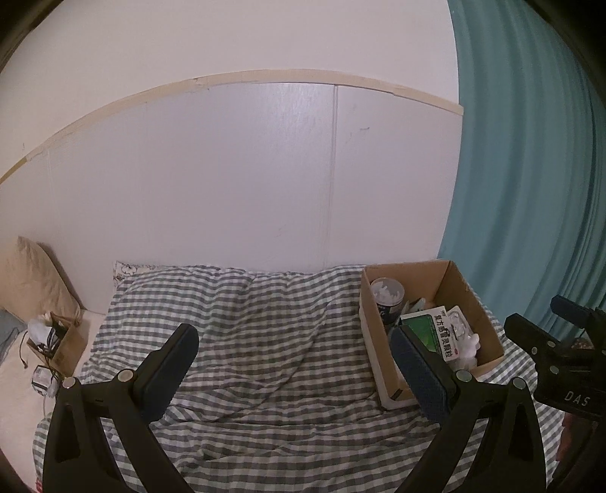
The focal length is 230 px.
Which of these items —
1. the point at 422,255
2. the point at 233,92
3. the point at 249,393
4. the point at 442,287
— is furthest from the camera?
the point at 422,255

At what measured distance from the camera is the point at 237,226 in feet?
1.591

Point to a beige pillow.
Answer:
[34,281]

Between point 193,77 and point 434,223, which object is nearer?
point 193,77

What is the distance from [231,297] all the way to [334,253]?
249mm

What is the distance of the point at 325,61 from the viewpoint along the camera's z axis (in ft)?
1.060

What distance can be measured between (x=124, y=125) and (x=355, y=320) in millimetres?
625

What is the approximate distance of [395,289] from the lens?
35.5 cm

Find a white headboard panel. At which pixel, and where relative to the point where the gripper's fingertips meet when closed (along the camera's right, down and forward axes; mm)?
[227,171], offset (-132, -208, 293)

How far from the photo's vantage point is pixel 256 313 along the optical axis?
43.2 centimetres

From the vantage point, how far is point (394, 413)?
0.826ft

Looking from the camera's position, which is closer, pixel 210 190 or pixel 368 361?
pixel 368 361

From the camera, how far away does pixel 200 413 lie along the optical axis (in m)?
0.260

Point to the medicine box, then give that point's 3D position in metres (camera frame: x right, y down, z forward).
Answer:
(428,330), at (0.185, 0.099, 0.276)

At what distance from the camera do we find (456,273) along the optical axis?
0.344 m

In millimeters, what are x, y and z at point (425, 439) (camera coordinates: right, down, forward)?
(168, 232, 197)

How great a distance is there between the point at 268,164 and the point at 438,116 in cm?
39.8

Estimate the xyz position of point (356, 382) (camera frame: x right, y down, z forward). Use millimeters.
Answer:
(95, 191, 319)

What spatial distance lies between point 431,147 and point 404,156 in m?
0.077

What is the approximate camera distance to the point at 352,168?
1.435ft
